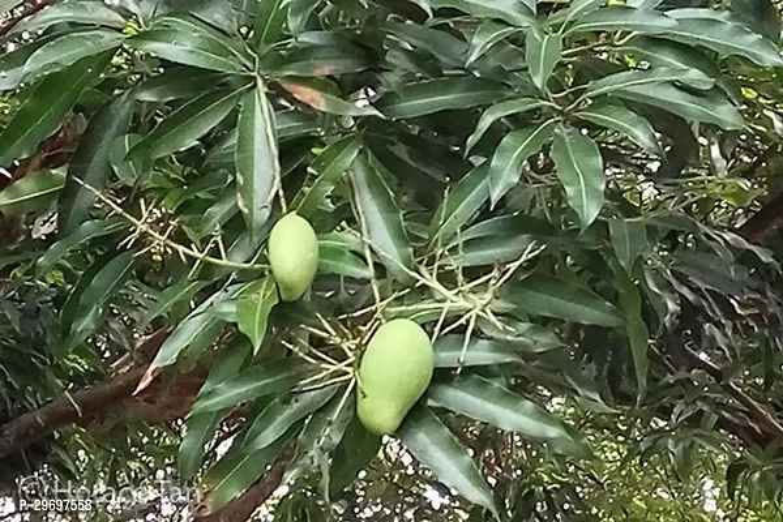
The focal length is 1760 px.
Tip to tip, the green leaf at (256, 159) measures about 0.6 ft.
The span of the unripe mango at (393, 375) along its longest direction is 0.4 ft.
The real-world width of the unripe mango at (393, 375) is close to 0.2 ft.
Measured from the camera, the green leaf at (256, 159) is 6.2 ft away.
